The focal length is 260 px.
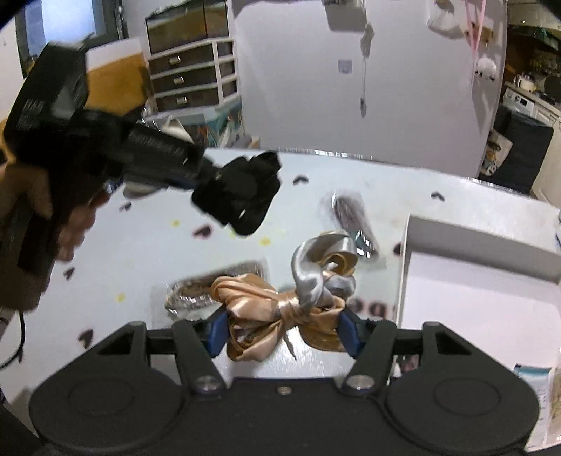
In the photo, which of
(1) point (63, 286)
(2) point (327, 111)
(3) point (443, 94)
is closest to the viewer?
(1) point (63, 286)

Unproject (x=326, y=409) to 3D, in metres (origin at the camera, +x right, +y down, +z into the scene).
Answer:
(0.009, 0.035, 0.047)

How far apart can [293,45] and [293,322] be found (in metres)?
1.116

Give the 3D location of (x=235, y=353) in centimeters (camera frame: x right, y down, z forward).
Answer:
(-2.5, 5.5, 12.1)

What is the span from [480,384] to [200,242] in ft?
1.224

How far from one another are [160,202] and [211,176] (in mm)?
339

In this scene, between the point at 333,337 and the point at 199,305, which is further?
the point at 199,305

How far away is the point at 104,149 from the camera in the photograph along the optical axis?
101mm

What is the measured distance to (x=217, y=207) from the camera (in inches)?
7.99

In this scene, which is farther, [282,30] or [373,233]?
[282,30]

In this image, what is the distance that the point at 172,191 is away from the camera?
48.1 centimetres

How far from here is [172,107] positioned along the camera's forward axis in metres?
0.940

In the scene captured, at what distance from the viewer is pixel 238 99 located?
1.043 meters

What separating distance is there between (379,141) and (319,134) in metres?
0.274

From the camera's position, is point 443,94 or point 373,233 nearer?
point 373,233

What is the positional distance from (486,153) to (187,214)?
1.280 meters

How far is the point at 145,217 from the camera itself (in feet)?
1.400

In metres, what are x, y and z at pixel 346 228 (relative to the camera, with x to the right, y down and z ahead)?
(0.085, -0.022, 0.361)

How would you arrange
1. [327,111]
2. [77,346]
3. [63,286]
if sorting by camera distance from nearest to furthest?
[77,346] < [63,286] < [327,111]

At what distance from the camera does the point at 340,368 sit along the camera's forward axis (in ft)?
0.763

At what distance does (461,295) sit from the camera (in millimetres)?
269

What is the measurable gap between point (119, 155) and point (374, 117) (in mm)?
1102

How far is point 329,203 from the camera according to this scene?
41.5cm
